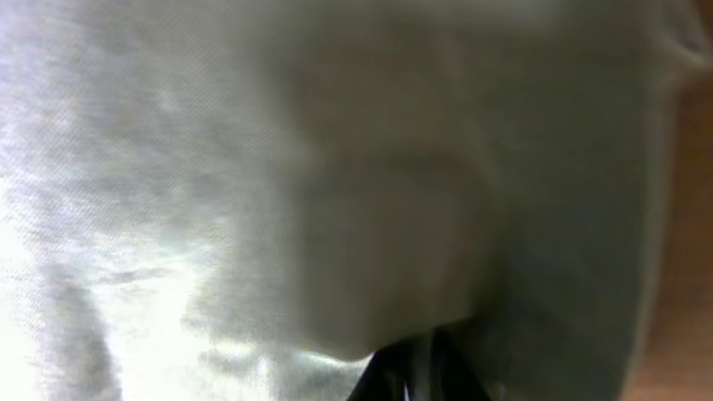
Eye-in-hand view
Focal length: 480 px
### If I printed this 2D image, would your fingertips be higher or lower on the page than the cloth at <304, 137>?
Lower.

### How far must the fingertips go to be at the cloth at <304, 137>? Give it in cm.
Approximately 5.2 cm.

